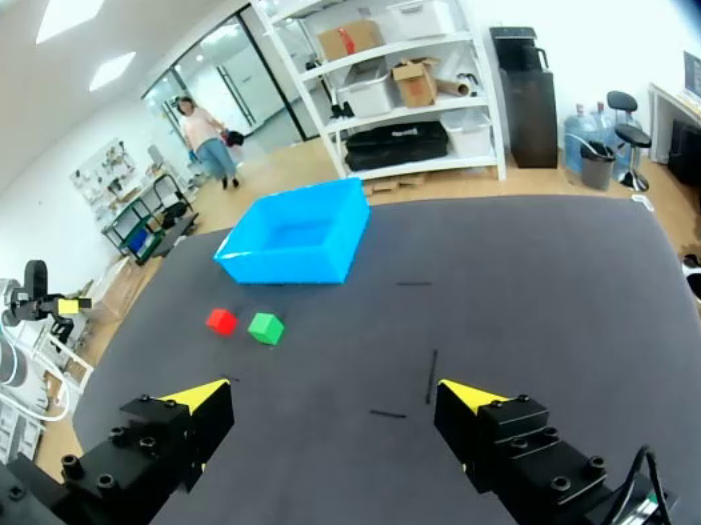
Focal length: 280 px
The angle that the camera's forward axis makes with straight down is 51 deg.
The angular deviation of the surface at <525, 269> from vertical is 90 deg.
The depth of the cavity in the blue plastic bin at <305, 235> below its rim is 0.072m.
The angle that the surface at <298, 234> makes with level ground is 5 deg.
